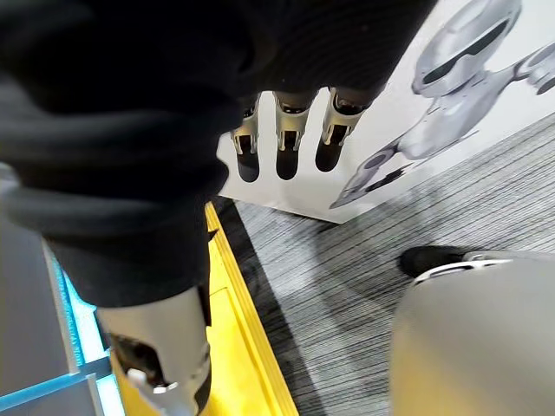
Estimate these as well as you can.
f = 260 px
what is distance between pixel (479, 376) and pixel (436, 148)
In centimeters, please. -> Approximately 33.5 centimeters.
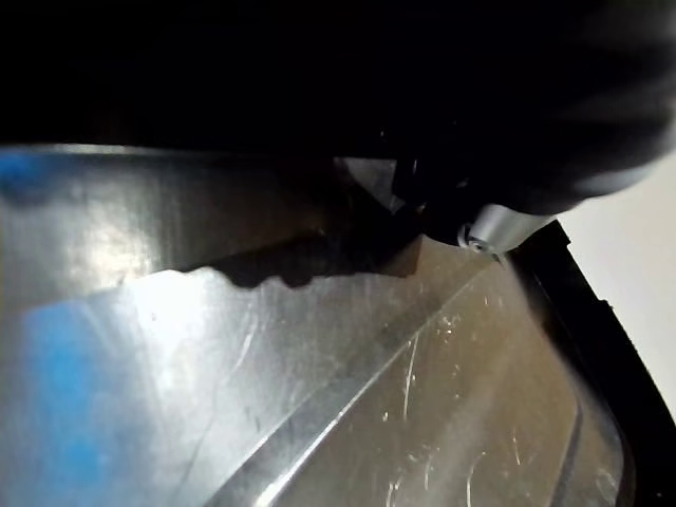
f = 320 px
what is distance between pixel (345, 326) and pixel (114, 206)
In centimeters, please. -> Approximately 6.3 centimeters.
